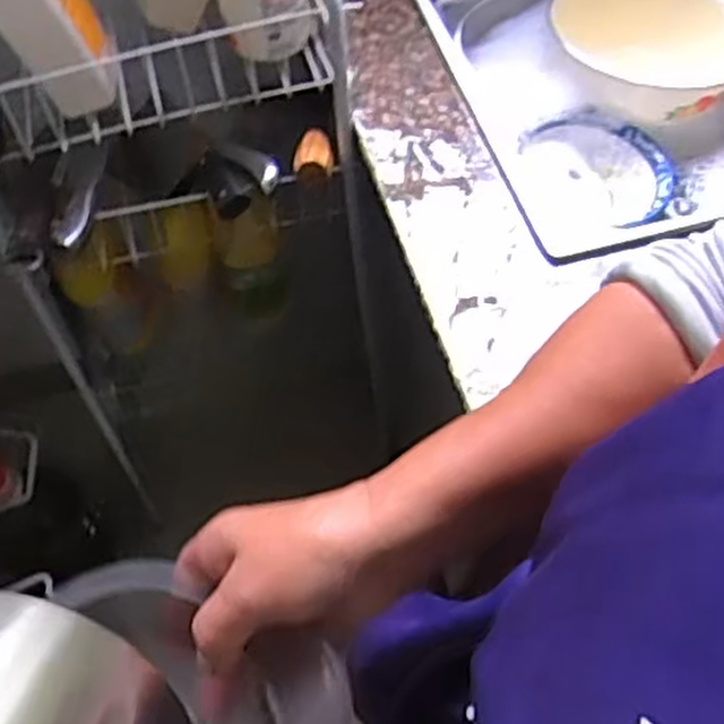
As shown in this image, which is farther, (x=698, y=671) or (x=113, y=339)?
(x=113, y=339)

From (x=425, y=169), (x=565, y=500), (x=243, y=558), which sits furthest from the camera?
(x=425, y=169)

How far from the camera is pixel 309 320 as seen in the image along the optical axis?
3.573 feet

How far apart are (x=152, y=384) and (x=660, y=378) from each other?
2.751ft

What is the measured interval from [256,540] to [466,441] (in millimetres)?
97

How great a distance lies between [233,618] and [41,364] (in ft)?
3.509

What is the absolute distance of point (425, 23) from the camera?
85.3 centimetres

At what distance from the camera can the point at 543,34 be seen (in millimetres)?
885

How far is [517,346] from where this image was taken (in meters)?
0.640

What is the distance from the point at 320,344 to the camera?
109.5 centimetres

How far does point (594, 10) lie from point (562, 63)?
0.112m

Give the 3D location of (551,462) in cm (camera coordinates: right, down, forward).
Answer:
(7.9, 4.2, 37.1)

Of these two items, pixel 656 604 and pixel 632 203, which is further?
pixel 632 203

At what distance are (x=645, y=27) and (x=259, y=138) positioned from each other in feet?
1.414

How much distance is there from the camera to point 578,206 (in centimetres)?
84.6

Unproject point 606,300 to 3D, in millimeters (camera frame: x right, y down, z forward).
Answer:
(110, -28, 396)

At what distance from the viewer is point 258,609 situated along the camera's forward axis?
1.173 ft

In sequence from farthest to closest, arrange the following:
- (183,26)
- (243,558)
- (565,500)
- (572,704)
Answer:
1. (183,26)
2. (243,558)
3. (565,500)
4. (572,704)

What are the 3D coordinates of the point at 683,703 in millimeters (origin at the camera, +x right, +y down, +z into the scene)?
(73, 77, 203)

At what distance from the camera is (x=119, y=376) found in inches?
44.01

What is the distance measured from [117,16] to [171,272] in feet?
1.014

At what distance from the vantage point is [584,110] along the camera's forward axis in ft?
2.821

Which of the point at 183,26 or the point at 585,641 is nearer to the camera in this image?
the point at 585,641
